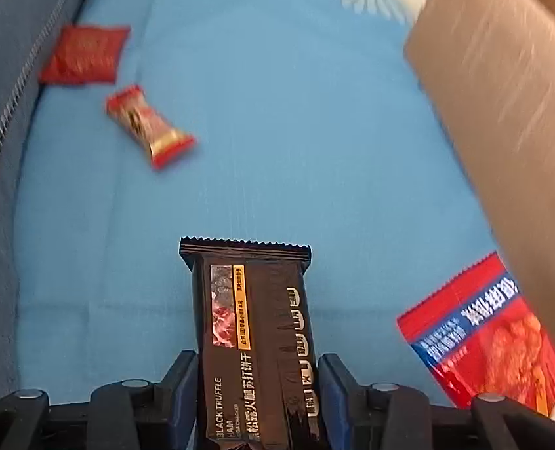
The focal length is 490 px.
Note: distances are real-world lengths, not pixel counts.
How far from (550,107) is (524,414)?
0.739 ft

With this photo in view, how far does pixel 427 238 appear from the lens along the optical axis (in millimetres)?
287

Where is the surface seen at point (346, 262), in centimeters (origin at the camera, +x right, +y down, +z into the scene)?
(3.7, 2.0, 26.1)

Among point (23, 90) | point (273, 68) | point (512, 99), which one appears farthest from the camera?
point (273, 68)

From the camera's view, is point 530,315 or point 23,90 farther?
point 23,90

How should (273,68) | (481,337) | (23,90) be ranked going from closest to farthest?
(481,337) → (23,90) → (273,68)

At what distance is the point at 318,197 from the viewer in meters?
0.288

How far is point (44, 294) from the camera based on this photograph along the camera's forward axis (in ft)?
0.698

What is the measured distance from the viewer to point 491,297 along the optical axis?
0.590 feet

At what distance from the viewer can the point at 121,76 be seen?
32.9 centimetres

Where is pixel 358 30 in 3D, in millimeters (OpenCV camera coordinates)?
(78, -186, 437)

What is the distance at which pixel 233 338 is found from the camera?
0.489ft

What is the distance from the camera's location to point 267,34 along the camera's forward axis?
39.6 centimetres

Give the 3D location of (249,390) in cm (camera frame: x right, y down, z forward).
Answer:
(-0.8, 4.8, 13.5)

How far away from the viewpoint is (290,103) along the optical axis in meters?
0.340

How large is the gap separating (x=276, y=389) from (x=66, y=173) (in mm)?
194

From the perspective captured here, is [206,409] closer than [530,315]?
Yes

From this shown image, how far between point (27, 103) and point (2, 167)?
66 millimetres

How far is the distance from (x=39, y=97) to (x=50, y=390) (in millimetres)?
214

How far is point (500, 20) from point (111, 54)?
0.280m

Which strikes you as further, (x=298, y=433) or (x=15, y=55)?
(x=15, y=55)

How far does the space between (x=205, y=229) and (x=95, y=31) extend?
214 millimetres

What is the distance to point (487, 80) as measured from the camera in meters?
0.309
